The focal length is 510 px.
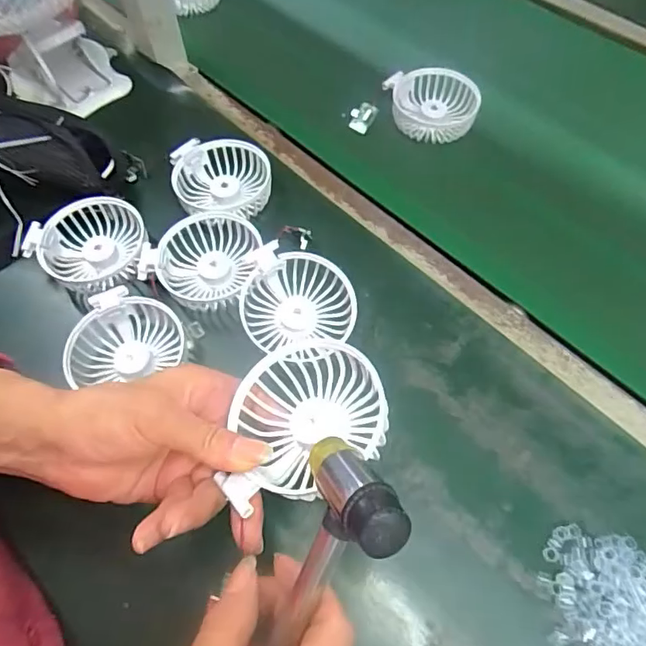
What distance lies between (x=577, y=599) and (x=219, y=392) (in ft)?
0.844

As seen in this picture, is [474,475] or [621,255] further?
[621,255]

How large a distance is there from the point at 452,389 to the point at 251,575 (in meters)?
0.214

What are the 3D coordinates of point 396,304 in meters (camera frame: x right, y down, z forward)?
(0.062, -0.016, 0.427)

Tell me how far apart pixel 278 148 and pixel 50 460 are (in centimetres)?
36.9

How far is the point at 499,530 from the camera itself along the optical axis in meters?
0.345

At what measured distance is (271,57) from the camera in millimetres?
640

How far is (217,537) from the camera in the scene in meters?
0.354

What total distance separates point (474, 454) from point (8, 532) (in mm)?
326

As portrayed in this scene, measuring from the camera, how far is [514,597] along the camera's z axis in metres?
0.327

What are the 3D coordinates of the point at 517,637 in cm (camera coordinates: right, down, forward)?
(12.0, 19.4, 31.7)

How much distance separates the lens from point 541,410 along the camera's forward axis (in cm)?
38.2

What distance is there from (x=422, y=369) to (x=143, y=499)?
222mm

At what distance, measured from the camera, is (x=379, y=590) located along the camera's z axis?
0.331m

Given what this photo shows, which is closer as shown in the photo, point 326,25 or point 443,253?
point 443,253

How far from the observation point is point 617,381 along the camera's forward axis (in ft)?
1.306

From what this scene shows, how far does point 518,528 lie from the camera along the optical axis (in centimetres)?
34.5

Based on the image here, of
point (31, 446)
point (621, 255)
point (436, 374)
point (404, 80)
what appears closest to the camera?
point (31, 446)

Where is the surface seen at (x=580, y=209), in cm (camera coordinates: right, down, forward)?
(25.0, -11.1, 49.3)

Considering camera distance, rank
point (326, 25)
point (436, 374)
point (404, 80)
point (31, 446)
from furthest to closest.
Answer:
point (326, 25), point (404, 80), point (436, 374), point (31, 446)

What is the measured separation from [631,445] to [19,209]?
20.65 inches

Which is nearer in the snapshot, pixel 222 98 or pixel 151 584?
pixel 151 584

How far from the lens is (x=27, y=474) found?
28.6cm
